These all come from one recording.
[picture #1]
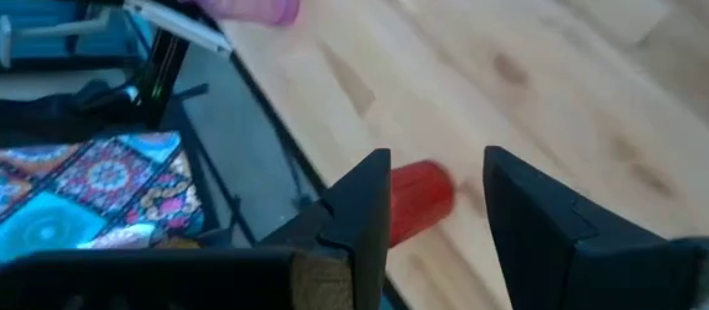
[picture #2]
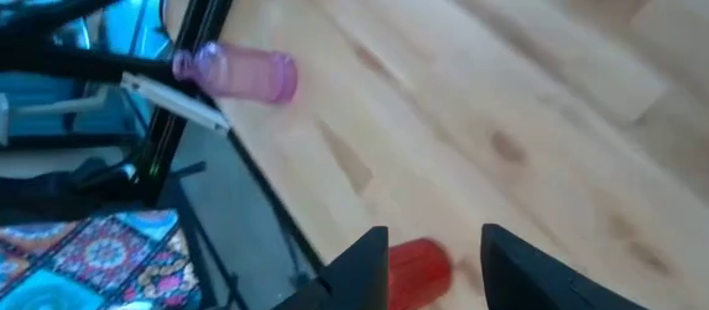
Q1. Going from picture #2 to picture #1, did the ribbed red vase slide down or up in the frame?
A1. up

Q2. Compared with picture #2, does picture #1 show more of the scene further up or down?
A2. down

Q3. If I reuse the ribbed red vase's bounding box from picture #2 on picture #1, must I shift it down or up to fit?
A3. up

